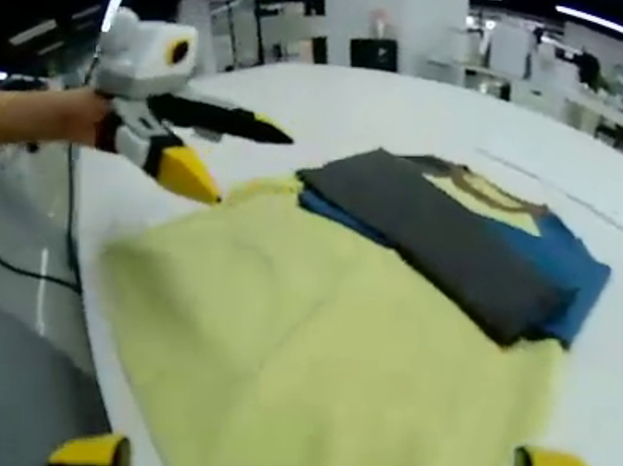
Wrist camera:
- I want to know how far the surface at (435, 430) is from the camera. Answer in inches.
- 5.9 inches
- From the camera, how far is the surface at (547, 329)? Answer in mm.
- 191 millimetres
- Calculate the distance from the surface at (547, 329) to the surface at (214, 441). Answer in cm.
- 23.4 centimetres
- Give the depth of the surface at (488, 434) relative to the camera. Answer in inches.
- 5.5 inches
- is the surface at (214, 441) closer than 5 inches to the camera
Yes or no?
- No
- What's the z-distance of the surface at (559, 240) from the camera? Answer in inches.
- 11.1 inches
